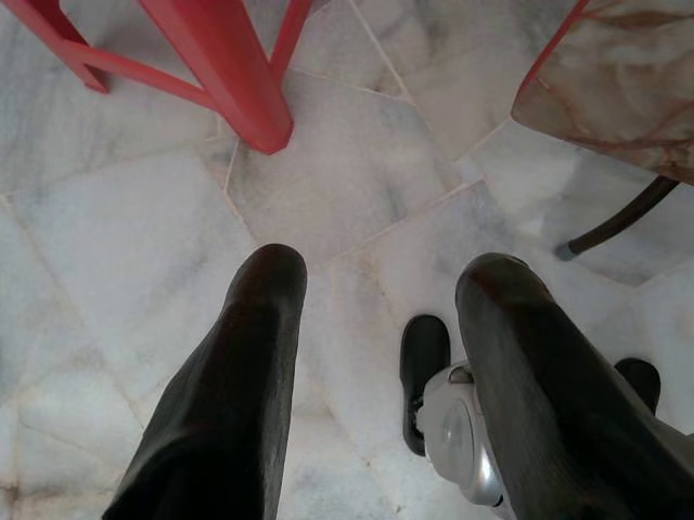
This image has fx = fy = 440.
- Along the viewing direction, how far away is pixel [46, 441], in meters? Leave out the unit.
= 0.663
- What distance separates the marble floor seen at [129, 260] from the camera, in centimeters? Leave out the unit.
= 67.0
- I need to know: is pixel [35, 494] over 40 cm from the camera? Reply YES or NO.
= YES.
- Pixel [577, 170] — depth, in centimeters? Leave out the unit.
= 65.1
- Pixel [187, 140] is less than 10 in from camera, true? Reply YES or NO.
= NO.
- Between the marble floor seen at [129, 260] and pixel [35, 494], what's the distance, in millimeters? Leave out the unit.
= 382
